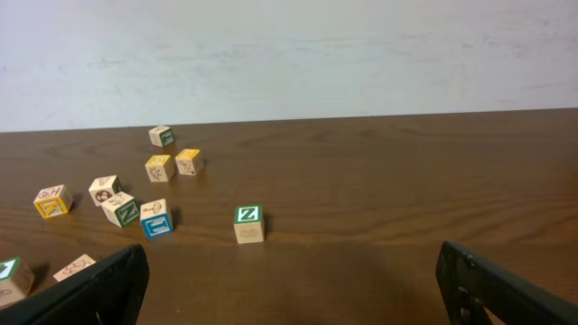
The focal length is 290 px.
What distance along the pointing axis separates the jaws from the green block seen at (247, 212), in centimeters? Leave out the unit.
20.4
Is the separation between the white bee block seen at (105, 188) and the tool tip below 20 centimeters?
no
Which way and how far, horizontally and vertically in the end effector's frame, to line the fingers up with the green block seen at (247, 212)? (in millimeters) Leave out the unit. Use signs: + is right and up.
(-45, -118)
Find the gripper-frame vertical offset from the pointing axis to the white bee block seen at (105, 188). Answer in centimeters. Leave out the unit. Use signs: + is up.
-12.6
